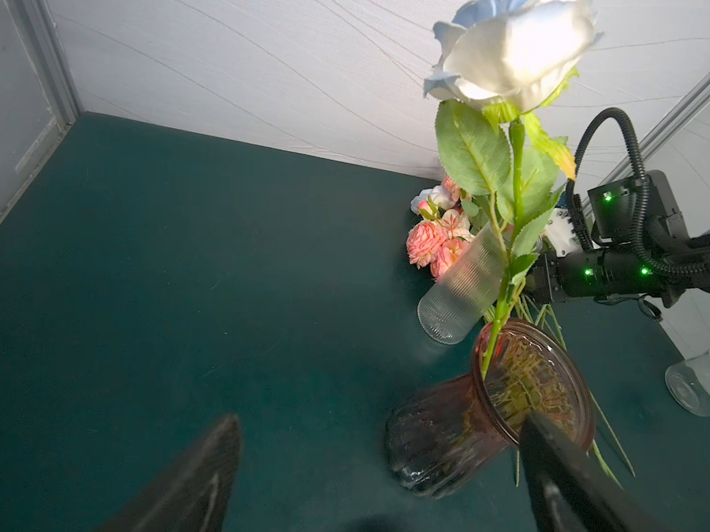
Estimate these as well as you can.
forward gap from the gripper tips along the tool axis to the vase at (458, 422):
11.6 centimetres
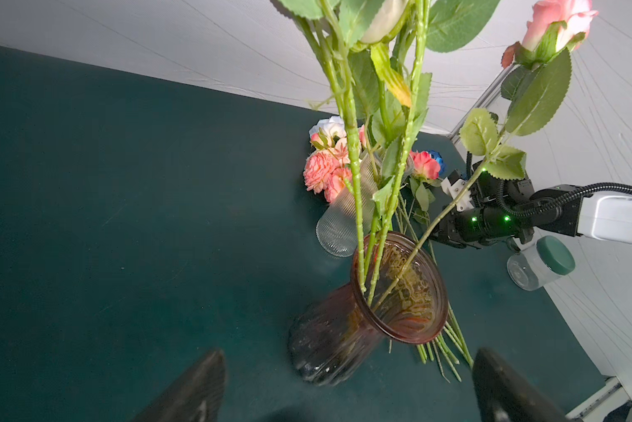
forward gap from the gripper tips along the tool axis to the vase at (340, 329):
14.0 centimetres
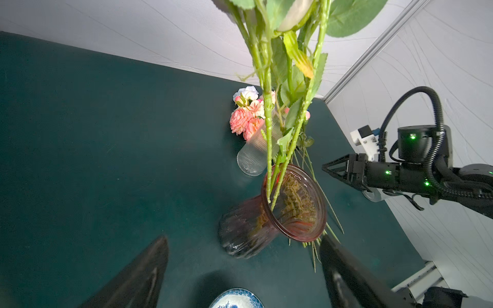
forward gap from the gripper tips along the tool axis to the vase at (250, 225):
13.0 centimetres
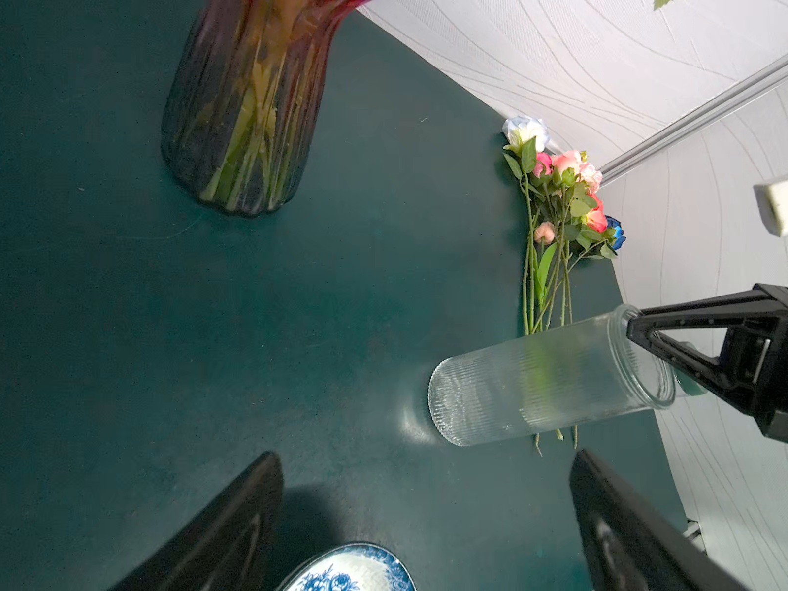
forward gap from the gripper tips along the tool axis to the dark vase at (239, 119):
17.8 centimetres
